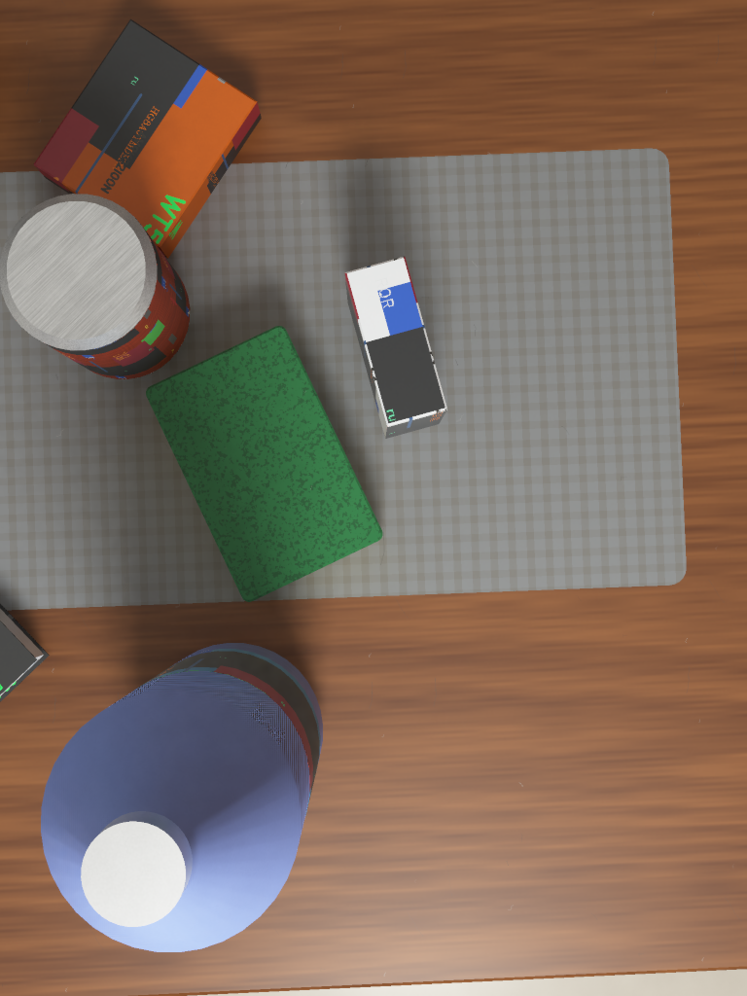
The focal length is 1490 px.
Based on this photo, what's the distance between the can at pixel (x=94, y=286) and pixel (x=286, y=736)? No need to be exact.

Close to 209 mm.

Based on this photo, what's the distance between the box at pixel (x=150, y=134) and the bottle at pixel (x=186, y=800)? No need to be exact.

Close to 373 mm.

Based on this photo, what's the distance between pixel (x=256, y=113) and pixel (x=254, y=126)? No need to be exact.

Close to 14 mm.

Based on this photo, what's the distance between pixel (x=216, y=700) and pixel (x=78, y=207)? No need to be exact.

Close to 233 mm.

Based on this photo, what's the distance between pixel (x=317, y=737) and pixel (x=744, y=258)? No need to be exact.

Close to 318 mm.

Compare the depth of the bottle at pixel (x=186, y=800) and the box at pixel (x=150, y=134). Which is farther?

The box is further away.

